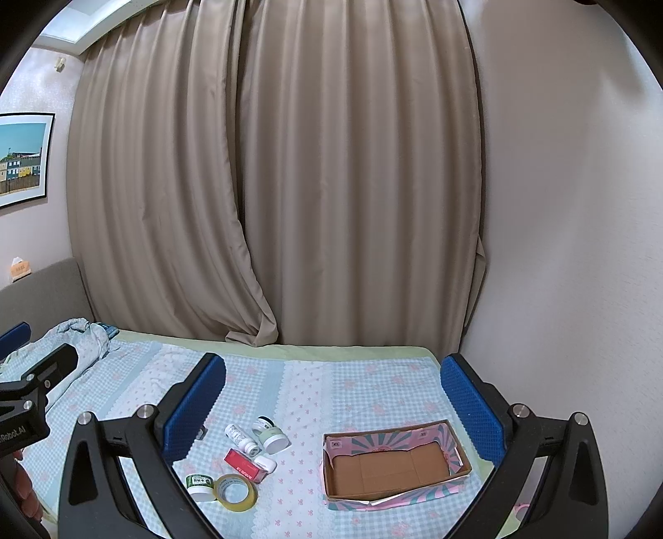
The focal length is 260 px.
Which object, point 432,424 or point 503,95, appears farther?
point 503,95

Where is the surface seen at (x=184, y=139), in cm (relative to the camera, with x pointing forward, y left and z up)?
(74.4, 55.8, 53.3)

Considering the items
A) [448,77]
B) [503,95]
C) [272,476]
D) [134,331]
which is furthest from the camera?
[134,331]

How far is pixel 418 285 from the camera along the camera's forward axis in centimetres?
101.5

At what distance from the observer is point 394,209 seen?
0.89 m

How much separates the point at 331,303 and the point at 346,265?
17.9 cm

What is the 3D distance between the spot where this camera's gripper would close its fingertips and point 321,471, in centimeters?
57.1

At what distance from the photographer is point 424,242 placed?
3.083 ft

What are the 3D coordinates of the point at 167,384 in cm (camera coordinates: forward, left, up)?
(72.6, 59.2, -37.9)

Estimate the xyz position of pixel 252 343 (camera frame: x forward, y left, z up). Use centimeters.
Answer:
(102.5, 33.6, -26.9)

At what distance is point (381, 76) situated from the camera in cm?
70.4

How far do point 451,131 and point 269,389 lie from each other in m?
1.13

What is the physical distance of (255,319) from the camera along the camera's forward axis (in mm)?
1008

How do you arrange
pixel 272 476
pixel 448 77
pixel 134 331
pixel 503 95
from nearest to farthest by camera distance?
pixel 272 476 < pixel 503 95 < pixel 448 77 < pixel 134 331

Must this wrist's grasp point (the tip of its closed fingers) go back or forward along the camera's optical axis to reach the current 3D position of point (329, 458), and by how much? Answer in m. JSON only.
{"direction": "forward", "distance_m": 0.357}

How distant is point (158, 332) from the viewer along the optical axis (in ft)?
3.45

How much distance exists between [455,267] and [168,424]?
41.62 inches

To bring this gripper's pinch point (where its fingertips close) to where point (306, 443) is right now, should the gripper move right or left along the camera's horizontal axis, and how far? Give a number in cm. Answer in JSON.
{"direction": "left", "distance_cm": 6.8}

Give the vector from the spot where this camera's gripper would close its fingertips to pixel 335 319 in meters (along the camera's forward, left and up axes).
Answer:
(0.929, -0.016, -0.131)

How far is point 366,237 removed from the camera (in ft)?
3.11

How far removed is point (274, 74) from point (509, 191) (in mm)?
952

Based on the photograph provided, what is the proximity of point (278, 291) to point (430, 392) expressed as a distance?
693 mm

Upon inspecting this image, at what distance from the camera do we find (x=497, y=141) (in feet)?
2.31

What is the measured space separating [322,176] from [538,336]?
2.939 ft

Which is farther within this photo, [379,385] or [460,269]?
[460,269]

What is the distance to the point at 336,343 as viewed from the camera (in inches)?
42.93
